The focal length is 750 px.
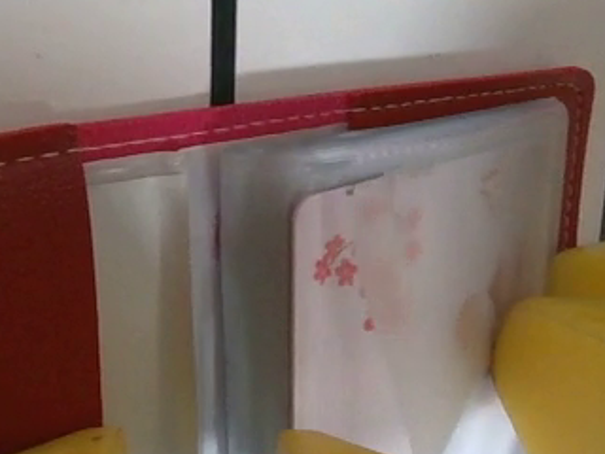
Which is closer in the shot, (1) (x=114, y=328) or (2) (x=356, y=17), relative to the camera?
(1) (x=114, y=328)

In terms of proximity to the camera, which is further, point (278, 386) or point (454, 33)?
point (454, 33)

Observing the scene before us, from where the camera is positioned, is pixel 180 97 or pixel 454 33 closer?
pixel 180 97

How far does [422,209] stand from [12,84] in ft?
0.187

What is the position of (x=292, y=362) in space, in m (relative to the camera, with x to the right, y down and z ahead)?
(-0.001, 0.016, 0.093)

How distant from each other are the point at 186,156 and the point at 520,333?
0.062m

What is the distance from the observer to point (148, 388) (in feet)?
0.297

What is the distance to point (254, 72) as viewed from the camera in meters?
0.096

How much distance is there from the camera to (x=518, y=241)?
0.422ft

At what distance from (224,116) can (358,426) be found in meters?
0.046

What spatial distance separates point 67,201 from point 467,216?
0.204 feet

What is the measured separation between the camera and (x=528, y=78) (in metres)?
0.133

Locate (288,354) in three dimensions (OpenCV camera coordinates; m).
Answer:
(-0.002, 0.015, 0.092)

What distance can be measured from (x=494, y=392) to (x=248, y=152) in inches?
2.64

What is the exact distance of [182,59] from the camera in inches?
3.47

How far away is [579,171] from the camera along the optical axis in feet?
0.493

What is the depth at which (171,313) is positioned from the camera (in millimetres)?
90

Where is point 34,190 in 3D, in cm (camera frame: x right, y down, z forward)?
(-2.7, -0.4, 7.3)

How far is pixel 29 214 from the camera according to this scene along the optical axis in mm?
73

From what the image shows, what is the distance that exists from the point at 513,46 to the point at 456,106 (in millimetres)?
19

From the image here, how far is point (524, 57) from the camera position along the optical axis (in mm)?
134
